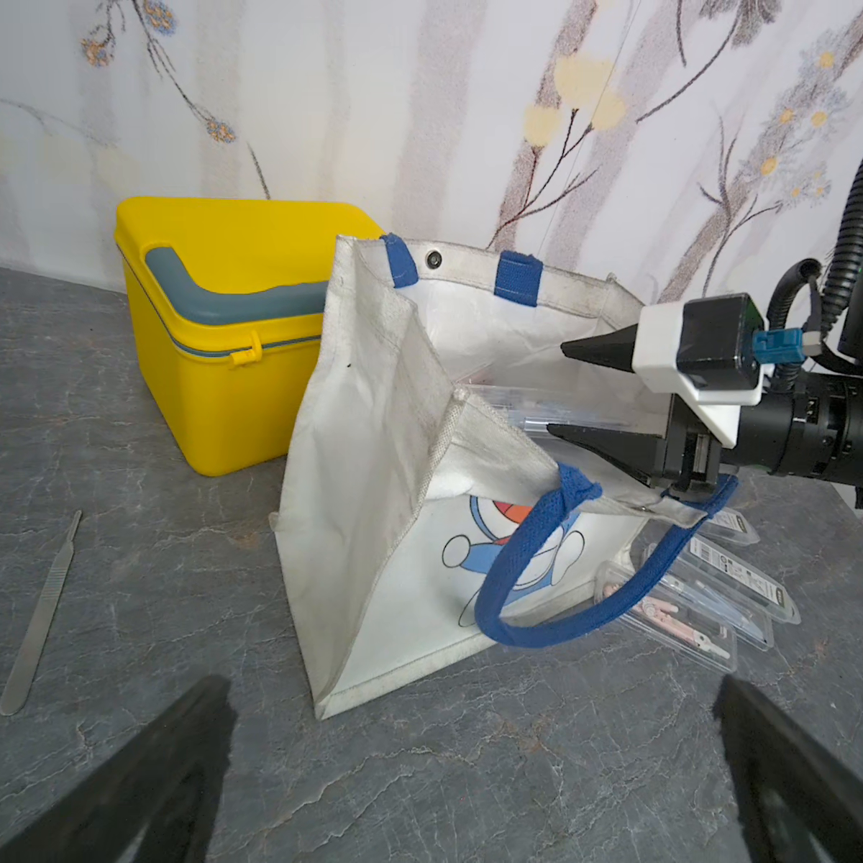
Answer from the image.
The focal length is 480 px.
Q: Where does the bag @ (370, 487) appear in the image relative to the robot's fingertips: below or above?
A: above
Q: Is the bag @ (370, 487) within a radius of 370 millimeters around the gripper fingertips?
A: yes
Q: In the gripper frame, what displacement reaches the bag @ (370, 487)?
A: left: 58 millimeters, down: 63 millimeters, forward: 165 millimeters
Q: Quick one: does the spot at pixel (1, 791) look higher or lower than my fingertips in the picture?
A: lower
